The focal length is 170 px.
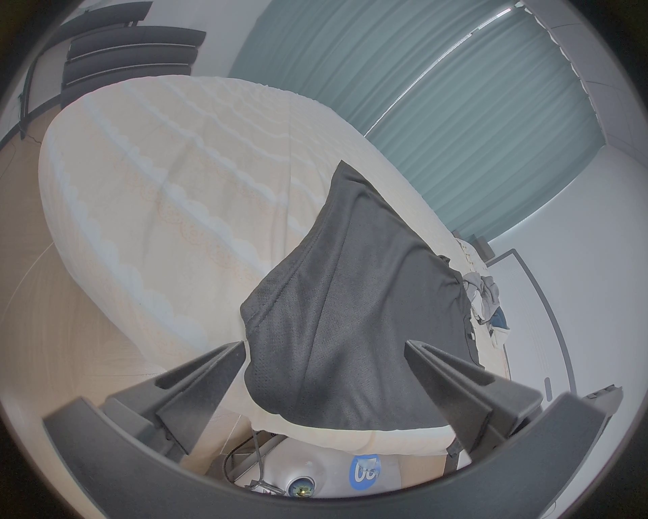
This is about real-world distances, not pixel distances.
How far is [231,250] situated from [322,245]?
97 millimetres

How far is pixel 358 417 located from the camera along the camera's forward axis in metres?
0.126

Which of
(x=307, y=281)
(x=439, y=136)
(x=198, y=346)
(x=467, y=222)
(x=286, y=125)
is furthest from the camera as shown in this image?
(x=467, y=222)

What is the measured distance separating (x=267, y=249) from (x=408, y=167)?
5.591 feet

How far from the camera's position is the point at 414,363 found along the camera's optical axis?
0.076 m

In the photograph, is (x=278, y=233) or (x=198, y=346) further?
(x=278, y=233)

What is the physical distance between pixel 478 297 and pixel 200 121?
98.1cm

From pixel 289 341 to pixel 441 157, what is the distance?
181.5 centimetres

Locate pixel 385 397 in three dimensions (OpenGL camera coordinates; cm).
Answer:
(6.6, -14.5, -14.9)

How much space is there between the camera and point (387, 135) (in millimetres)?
1277

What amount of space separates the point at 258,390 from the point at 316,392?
1.87 inches

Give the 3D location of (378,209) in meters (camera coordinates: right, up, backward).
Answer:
(0.121, 0.107, -0.363)

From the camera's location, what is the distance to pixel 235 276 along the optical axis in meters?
0.129

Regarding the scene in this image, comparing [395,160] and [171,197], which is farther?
[395,160]

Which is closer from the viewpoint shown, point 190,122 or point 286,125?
point 190,122

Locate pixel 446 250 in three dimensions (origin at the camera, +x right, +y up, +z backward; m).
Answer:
(0.573, 0.040, -0.711)

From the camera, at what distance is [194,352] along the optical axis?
0.094 metres

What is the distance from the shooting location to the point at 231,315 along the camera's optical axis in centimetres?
11.5

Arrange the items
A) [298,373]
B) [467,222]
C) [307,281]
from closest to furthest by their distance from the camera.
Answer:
[298,373] → [307,281] → [467,222]

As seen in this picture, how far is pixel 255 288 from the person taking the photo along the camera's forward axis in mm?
134

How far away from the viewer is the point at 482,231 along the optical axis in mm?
1508

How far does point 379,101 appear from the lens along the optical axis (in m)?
1.122

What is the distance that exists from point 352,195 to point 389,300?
0.190m
